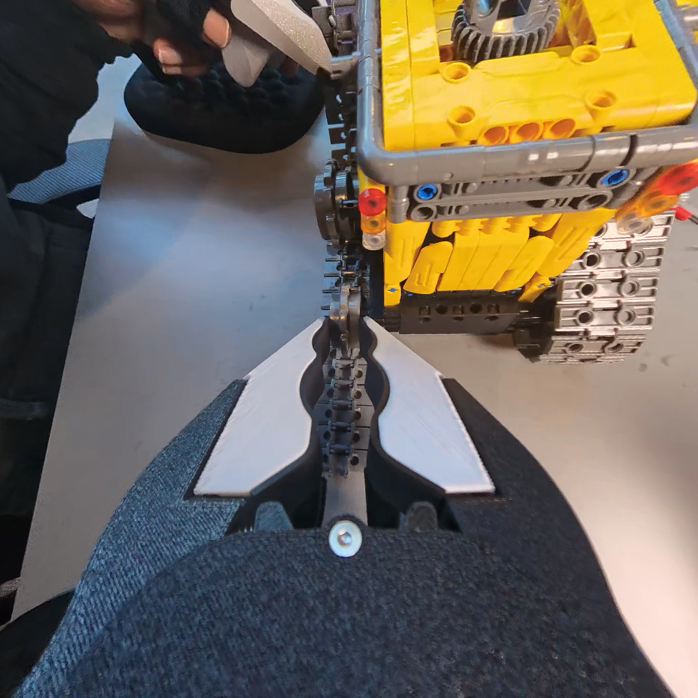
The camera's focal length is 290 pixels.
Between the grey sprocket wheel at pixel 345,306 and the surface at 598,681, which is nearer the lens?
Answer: the surface at 598,681
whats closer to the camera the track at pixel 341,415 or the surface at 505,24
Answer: the surface at 505,24
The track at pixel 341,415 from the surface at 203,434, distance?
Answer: roughly 8.4 cm
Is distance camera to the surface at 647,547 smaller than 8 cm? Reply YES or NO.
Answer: NO
